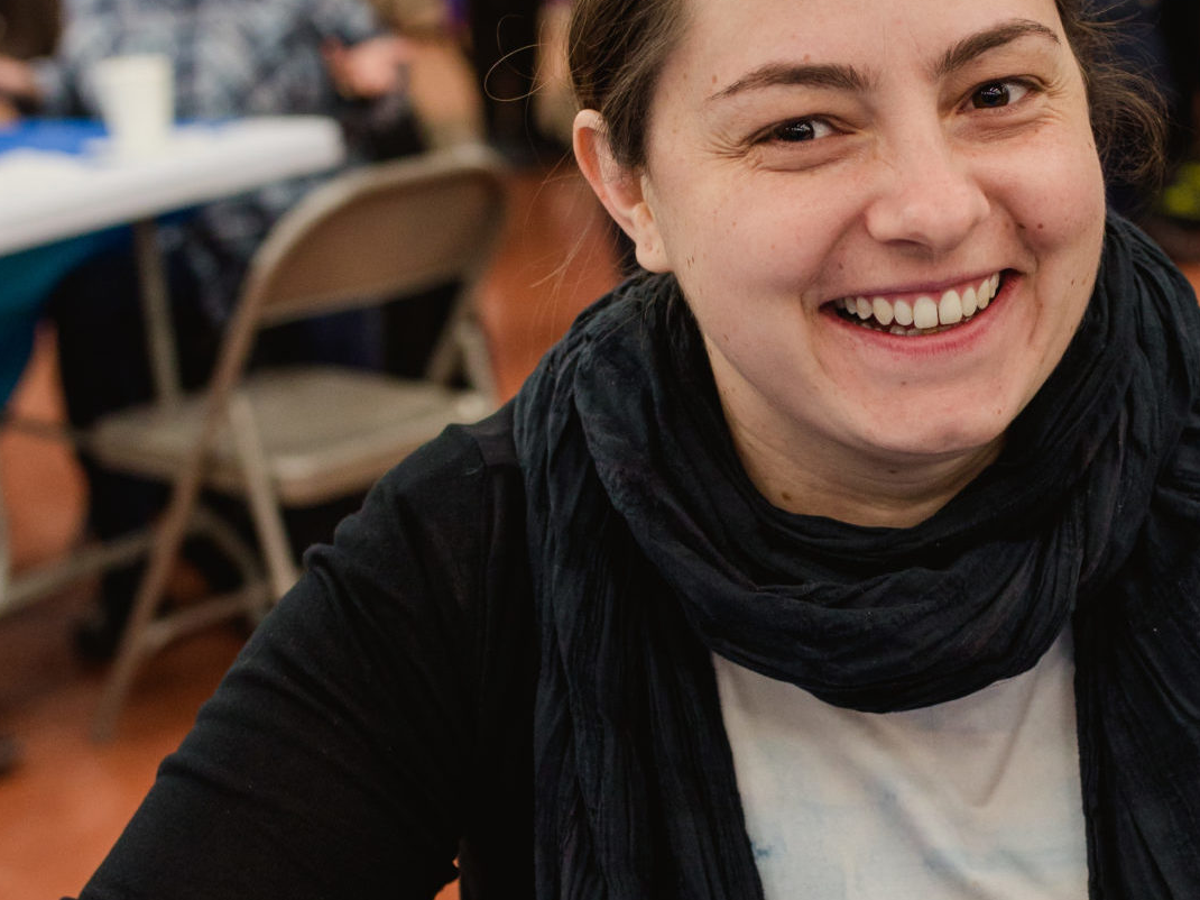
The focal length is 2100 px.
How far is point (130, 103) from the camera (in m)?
3.098
